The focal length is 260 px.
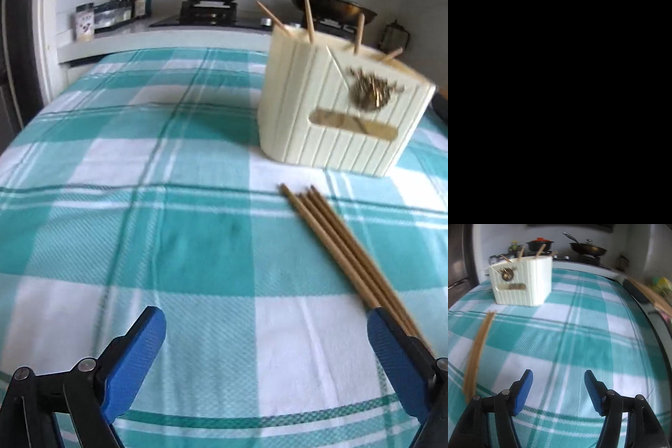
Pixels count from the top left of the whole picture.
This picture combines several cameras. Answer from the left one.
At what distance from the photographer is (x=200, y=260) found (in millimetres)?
178

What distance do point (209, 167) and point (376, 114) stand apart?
16.6cm

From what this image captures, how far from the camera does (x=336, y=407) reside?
11.4cm

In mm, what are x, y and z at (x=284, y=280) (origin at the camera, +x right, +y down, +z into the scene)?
(41, 38, 170)

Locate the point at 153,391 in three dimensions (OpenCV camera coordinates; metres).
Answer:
(-0.043, 0.090, 0.120)

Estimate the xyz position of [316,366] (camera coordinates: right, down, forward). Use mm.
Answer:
(52, 84, 132)

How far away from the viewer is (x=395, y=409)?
107 mm

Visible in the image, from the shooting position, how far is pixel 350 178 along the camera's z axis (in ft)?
0.823

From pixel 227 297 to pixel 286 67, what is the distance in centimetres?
18.9

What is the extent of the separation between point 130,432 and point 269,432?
7.6 centimetres

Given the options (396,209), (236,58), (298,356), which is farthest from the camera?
(236,58)

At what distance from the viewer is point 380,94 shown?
0.593ft

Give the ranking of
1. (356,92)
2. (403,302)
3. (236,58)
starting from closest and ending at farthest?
(403,302)
(356,92)
(236,58)

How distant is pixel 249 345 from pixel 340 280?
3.21 inches

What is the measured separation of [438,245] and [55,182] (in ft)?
1.277

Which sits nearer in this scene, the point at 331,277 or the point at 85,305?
the point at 85,305

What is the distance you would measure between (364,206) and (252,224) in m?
0.115

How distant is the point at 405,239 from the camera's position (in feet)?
0.659

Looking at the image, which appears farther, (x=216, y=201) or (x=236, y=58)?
(x=236, y=58)

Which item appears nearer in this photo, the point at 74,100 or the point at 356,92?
the point at 356,92

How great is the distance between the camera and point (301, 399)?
4.69 inches

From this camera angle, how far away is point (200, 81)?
397mm

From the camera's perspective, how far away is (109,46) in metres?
0.526
